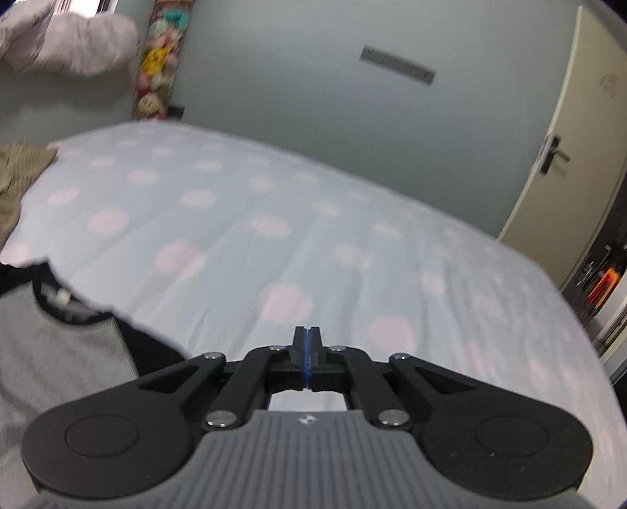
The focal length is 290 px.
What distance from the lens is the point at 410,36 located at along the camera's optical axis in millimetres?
1055

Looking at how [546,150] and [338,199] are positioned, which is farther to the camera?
[546,150]

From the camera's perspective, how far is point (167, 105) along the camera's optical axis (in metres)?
1.456

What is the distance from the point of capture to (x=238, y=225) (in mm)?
449

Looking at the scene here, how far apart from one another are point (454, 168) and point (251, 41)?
125.3 cm

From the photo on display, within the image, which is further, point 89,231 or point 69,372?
point 89,231

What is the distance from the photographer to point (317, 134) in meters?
1.399

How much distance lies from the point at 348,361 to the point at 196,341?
8.37 inches

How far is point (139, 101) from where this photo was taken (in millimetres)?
1328

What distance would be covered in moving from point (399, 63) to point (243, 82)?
0.820m

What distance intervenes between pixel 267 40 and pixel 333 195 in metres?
1.187

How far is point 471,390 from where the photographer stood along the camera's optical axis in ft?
0.205

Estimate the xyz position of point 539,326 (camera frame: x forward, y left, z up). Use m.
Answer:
(0.471, -0.485, -0.128)

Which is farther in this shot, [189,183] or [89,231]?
[189,183]

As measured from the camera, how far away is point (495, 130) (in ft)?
3.756

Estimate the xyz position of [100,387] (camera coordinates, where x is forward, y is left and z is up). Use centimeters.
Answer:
(18.5, 17.3, -10.2)

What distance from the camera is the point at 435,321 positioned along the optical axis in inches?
15.43
